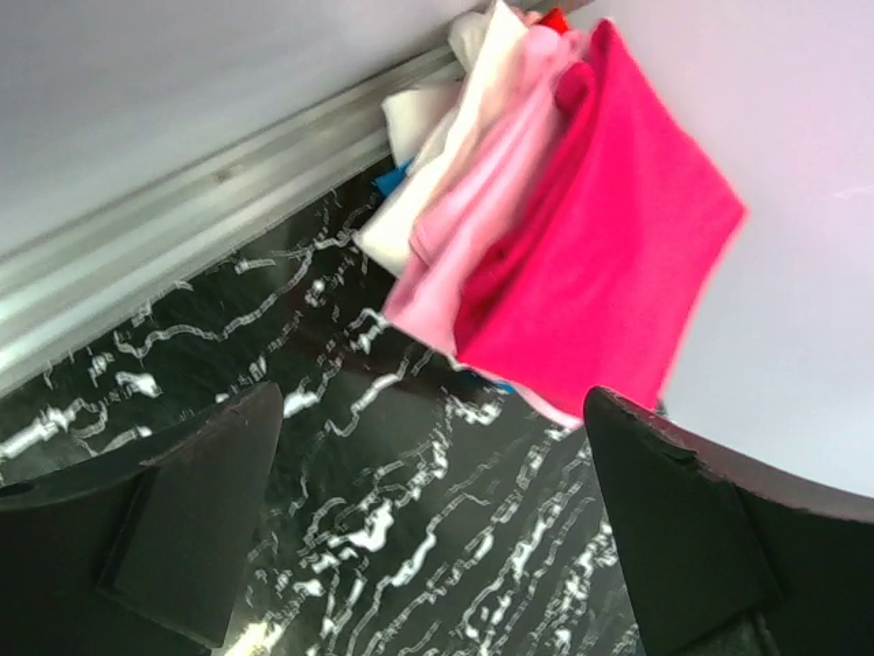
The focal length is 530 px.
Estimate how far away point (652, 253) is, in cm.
36.4
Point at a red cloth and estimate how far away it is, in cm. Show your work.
Location: (578, 301)
Edges: (537, 392), (667, 115)
Apparent span = √((667 - 537)² + (392 - 115)²) = 306 px
Actual span ≈ 19.6 cm
Depth = focal length × actual span / apparent span = 530 × 19.6 / 306 = 33.9 cm
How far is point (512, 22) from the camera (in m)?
0.33
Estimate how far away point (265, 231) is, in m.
0.36
